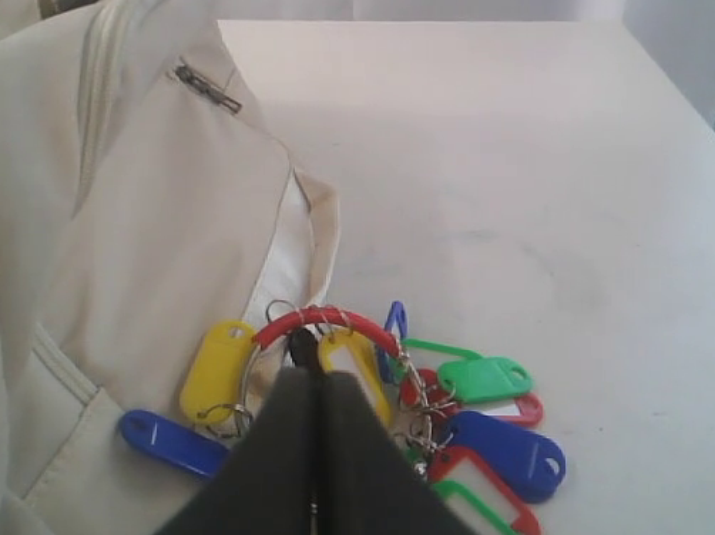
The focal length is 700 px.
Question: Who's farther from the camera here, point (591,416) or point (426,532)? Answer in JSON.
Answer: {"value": "point (591,416)"}

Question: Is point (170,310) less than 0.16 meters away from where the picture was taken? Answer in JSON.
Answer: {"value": false}

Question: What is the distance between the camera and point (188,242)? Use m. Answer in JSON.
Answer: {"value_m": 0.318}

